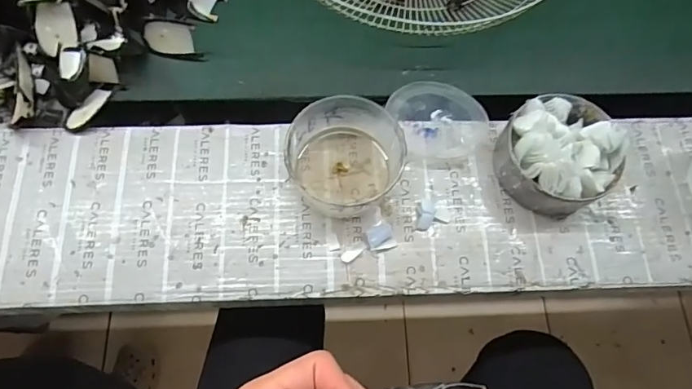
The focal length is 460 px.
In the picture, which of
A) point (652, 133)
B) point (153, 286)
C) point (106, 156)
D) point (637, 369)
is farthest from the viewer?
point (637, 369)

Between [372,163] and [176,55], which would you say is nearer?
[372,163]

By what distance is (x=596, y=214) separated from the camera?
510 millimetres

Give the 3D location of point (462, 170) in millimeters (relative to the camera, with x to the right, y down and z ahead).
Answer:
(131, -27, 522)

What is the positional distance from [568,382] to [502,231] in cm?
26.8

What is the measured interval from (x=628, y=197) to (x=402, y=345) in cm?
86.9

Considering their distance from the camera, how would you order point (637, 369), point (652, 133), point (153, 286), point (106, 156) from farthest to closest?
1. point (637, 369)
2. point (652, 133)
3. point (106, 156)
4. point (153, 286)

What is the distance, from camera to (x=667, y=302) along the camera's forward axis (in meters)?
1.34

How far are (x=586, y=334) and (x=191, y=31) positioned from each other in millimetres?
1313

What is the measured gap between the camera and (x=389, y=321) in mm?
1276

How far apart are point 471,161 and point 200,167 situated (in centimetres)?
30.3

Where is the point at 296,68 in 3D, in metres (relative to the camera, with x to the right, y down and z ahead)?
(-0.062, -0.157, 0.571)

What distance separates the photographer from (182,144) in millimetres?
510

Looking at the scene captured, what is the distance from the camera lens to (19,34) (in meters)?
0.51

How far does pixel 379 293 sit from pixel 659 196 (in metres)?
0.34

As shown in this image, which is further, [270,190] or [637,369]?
[637,369]

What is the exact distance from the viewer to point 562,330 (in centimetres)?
132.4

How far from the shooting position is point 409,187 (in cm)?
50.6

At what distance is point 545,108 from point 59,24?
55.8 cm

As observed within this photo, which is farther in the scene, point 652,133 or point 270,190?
point 652,133

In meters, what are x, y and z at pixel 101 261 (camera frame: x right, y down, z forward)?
(-0.249, 0.068, 0.460)

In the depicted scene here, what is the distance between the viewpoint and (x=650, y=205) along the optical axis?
1.708 ft

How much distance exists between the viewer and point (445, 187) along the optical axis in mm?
510
